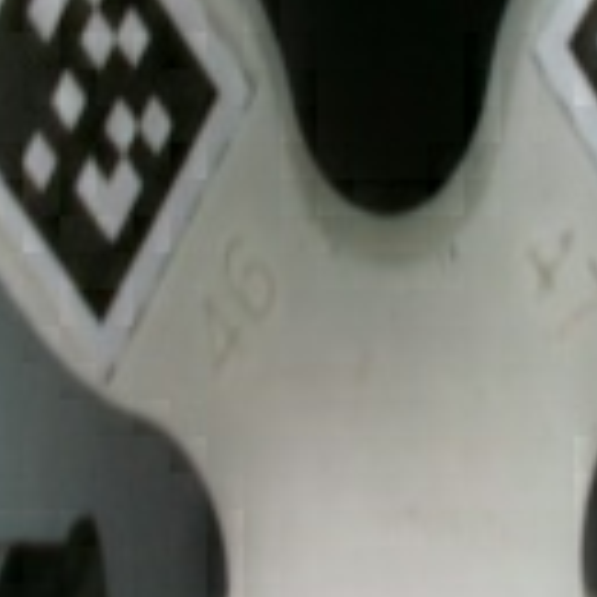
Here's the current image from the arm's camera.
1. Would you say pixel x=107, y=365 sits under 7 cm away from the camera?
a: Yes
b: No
b
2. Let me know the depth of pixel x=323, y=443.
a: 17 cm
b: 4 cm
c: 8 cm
c
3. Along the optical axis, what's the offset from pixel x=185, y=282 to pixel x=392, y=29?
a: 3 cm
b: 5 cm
a
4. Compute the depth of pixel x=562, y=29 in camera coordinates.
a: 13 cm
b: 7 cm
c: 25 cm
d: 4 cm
b
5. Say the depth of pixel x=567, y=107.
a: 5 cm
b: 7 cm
b
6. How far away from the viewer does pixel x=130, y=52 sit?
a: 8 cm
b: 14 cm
a
